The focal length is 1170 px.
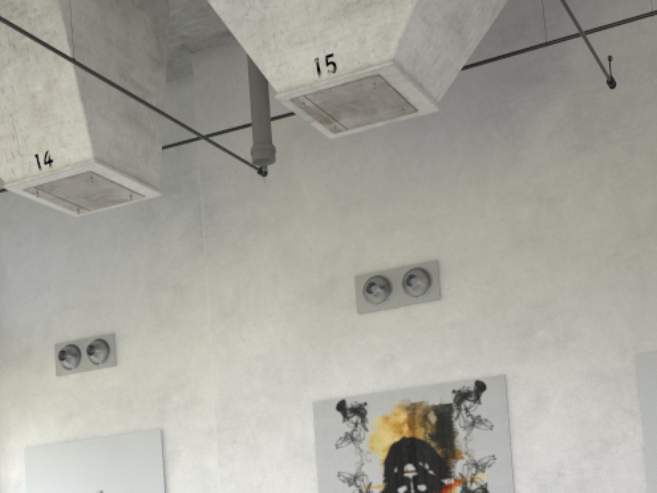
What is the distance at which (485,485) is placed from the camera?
42.6 feet

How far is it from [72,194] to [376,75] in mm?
3521

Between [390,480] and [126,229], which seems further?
[126,229]

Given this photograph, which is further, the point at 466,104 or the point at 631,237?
the point at 466,104

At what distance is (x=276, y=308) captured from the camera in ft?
47.9

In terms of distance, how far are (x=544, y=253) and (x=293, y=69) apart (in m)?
4.10

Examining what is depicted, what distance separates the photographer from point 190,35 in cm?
1540

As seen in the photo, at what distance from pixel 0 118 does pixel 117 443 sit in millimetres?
5483

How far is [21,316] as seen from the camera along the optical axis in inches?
662

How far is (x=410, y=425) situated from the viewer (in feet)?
44.3

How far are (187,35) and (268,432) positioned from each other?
5.06m

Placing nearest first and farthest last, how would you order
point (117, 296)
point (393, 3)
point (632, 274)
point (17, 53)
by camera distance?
point (393, 3)
point (17, 53)
point (632, 274)
point (117, 296)

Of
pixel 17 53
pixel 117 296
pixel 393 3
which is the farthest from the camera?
pixel 117 296

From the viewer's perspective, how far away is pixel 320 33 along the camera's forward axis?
10575 millimetres

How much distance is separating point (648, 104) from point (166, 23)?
17.0 feet

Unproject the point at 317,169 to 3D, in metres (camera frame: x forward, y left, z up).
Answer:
(14.78, 0.14, 0.90)

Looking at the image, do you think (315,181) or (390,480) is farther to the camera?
(315,181)

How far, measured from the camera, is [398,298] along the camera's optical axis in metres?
13.9

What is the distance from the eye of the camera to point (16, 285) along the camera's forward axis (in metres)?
17.0

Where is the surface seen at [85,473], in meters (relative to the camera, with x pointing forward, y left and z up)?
(15.75, 3.35, -3.07)

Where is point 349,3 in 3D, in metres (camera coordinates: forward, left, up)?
(10.46, -0.15, 1.96)

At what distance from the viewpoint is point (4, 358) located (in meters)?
16.8

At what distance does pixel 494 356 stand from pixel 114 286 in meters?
5.66
